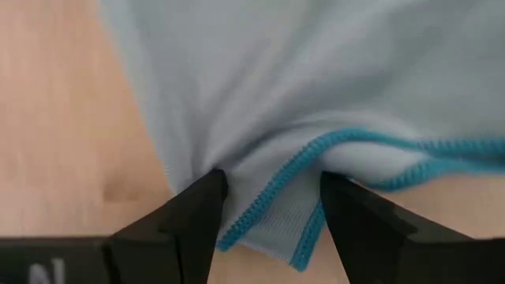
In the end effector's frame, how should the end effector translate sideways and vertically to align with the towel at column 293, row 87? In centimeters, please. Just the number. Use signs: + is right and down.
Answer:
0.7, -4.0
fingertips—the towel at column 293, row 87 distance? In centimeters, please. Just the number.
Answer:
4.2
